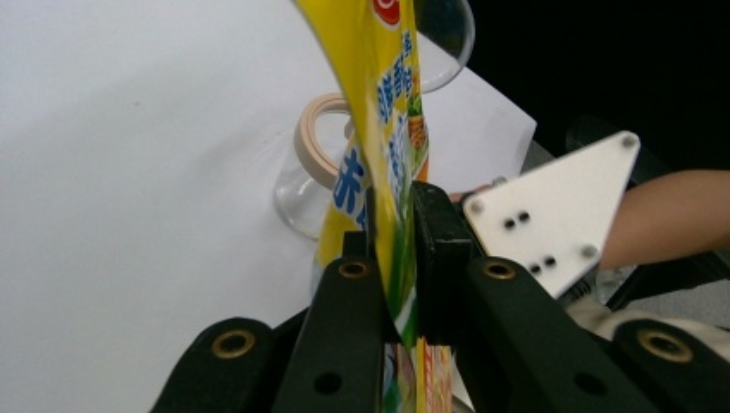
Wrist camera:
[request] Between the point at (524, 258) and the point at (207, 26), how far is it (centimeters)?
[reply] approx. 37.6 cm
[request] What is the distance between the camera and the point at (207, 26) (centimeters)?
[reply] approx. 37.6 cm
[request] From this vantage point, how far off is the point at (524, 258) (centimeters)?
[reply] approx. 15.6 cm
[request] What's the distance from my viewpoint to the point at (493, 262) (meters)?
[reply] approx. 0.076 m
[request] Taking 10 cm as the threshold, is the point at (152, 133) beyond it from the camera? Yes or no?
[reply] yes
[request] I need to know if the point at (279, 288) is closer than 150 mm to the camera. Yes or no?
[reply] no
